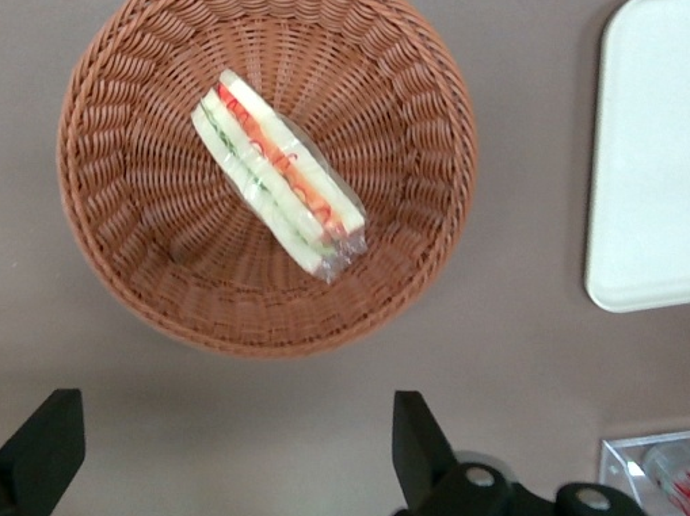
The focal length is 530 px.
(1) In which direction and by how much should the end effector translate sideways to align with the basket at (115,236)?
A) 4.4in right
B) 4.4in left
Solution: B)
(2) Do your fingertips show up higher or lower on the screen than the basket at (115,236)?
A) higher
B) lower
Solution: B)
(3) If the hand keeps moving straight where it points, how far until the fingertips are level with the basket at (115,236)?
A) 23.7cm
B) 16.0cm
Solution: A)
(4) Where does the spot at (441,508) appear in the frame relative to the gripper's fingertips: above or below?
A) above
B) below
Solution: B)
